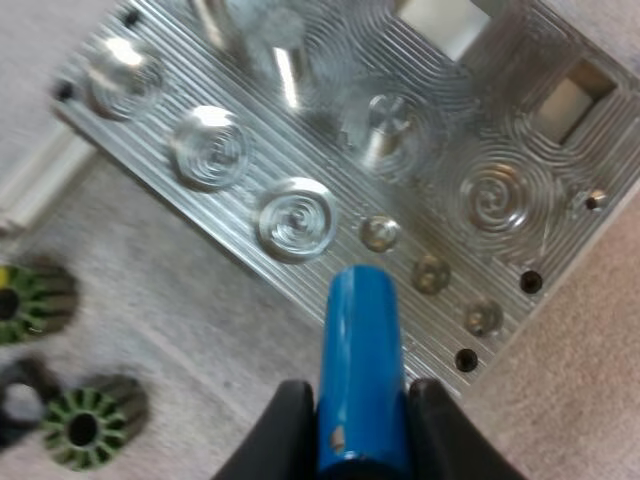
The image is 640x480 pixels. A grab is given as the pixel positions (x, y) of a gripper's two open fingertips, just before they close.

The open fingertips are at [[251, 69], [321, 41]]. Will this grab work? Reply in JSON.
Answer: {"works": true}

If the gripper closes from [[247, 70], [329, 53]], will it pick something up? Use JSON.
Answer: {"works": true}

